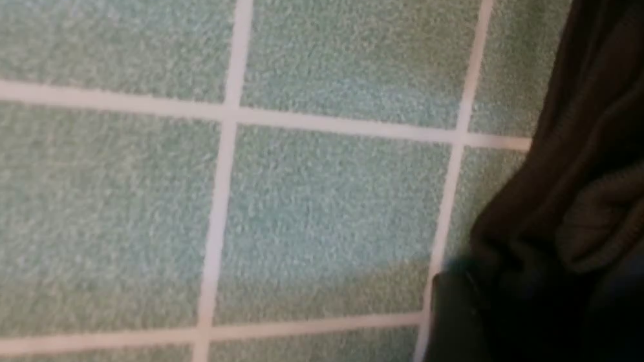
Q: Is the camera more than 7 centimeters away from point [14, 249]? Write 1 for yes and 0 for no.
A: 1
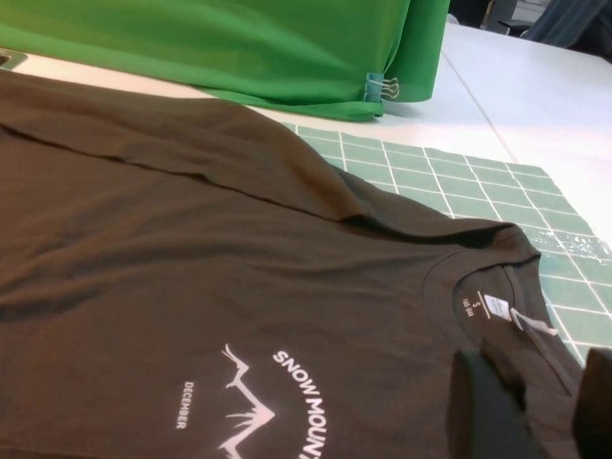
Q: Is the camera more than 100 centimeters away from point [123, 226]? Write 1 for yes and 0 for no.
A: 0
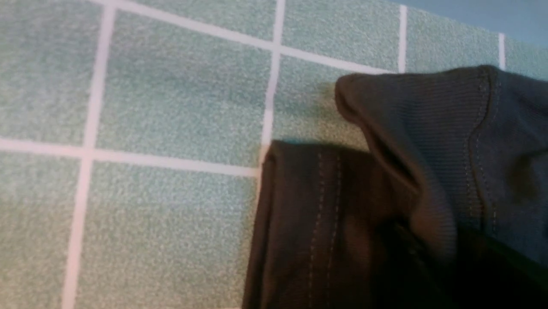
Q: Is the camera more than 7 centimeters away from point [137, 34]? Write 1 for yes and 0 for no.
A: 1
